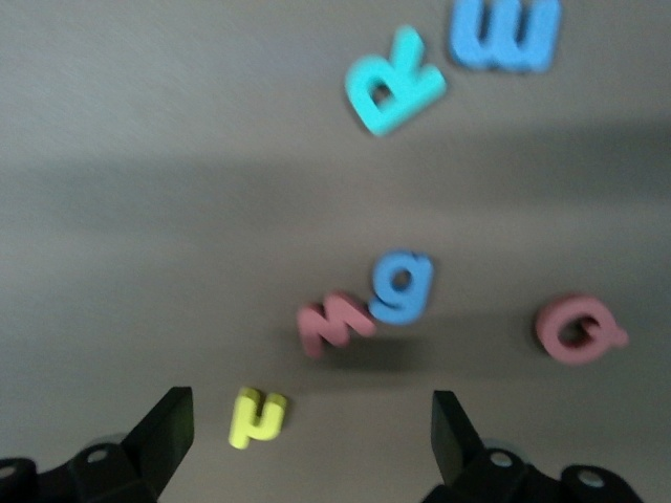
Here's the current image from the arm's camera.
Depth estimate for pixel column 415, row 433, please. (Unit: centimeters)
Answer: 21.4 centimeters
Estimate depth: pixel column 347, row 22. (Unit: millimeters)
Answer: 155 millimeters
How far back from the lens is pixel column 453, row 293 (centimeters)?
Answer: 18.9 centimeters
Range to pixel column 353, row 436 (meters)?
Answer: 0.217 meters
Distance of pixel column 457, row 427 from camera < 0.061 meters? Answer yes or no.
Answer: no
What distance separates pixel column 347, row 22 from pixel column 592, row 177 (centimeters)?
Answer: 11.9 centimeters
